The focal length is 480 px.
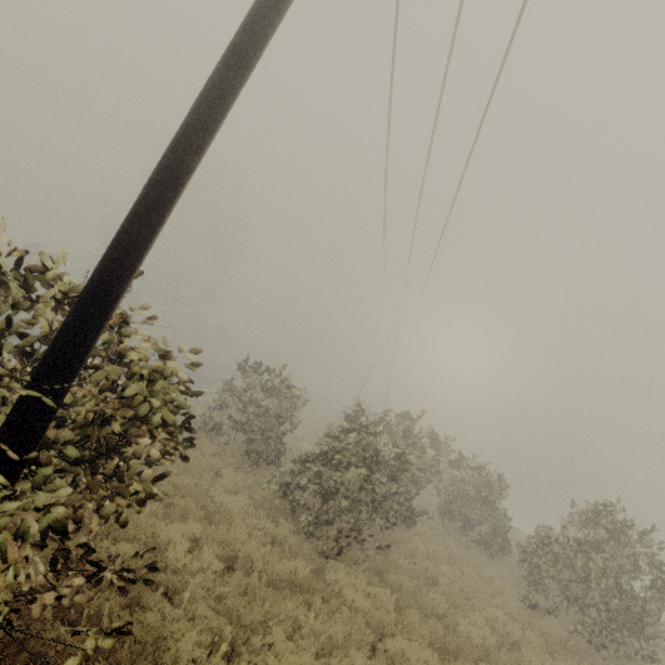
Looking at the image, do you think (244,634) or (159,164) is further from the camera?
(244,634)

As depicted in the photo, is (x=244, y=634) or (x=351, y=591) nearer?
(x=244, y=634)

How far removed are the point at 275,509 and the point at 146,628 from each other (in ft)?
21.3

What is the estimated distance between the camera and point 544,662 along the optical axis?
29.7 feet

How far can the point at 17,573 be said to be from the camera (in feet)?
11.5

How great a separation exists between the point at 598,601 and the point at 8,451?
12654 millimetres

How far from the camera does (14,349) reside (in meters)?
4.41

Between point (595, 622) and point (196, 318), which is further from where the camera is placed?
point (196, 318)

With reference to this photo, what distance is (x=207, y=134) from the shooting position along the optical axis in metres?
3.89

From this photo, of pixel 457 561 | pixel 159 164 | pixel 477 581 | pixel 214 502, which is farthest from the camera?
pixel 457 561

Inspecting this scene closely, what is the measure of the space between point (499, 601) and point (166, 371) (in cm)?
1103

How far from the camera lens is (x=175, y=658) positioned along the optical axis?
5.29 meters

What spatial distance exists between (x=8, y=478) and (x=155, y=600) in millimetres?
3228

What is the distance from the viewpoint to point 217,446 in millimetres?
14034

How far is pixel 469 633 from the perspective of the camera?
8.57 metres

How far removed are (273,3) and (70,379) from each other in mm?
3366

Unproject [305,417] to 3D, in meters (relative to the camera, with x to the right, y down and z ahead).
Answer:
(-1.64, 5.65, 31.34)

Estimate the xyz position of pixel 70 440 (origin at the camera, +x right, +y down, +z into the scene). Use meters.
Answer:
(-2.02, 0.85, 3.91)

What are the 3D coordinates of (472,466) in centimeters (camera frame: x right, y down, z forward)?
(513, 489, 1668)

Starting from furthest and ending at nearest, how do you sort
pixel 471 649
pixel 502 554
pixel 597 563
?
pixel 502 554, pixel 597 563, pixel 471 649

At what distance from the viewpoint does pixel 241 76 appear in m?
3.94
